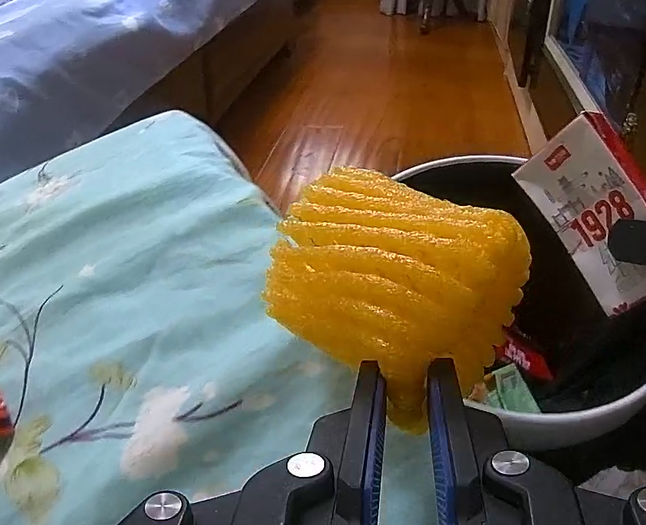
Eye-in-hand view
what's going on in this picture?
a black gripper is holding a ridged, yellow-orange netted object over a light blue floral cloth and a bin with a box marked 1928, in a room with a wooden floor.
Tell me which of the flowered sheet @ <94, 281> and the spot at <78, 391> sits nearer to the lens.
The spot at <78, 391>
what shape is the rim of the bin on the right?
the rim is round, though it looks like an oval from this angle.
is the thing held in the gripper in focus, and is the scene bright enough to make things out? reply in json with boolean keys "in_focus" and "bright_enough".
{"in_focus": true, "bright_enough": true}
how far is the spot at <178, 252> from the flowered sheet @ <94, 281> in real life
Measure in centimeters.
4.8 cm
